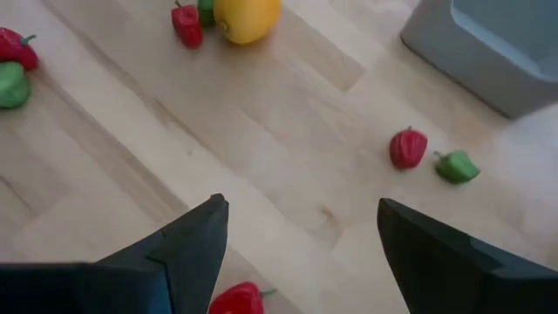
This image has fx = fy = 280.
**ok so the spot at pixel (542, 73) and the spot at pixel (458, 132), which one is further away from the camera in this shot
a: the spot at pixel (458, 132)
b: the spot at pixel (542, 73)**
b

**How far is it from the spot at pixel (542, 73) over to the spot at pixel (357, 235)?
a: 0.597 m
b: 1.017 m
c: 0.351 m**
c

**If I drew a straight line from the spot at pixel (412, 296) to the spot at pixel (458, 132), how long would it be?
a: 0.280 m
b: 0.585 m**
a

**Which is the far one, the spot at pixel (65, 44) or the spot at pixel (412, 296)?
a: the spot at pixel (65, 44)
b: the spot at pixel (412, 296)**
a

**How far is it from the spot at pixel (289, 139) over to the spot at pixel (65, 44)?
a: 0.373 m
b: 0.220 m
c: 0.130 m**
b

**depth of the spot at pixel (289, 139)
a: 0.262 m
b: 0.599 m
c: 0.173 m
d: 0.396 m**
a

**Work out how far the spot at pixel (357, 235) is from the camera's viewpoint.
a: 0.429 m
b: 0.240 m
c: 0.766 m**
b

